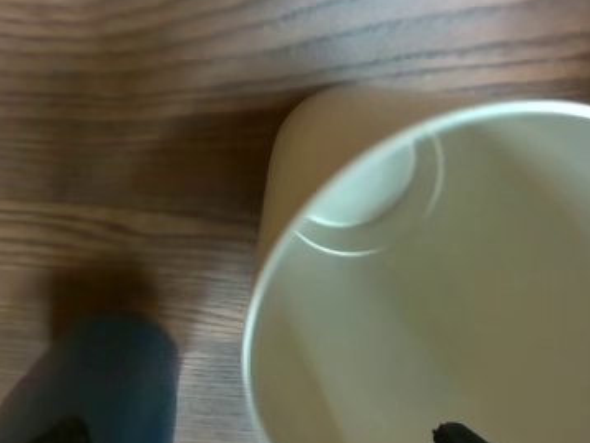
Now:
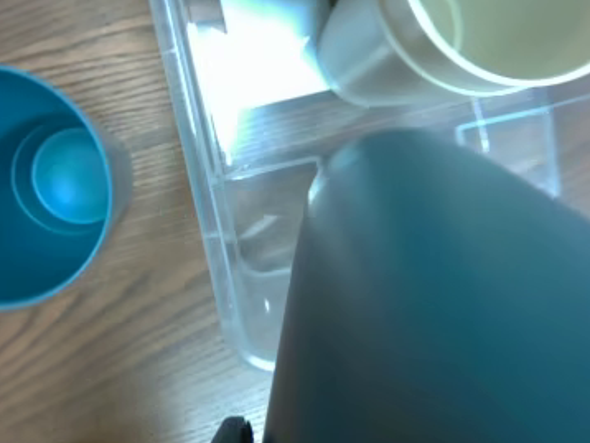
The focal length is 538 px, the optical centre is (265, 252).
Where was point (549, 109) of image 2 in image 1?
out of view
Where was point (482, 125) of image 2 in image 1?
out of view
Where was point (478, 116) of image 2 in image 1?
out of view
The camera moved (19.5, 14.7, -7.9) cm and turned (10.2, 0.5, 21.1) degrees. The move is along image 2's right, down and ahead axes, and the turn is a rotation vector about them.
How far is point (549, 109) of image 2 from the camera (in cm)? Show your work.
Same point in image 1: out of view, so can't triangulate
Depth ≈ 38.4 cm
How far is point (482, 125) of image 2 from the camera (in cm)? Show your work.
Same point in image 1: out of view, so can't triangulate
Depth ≈ 38.4 cm
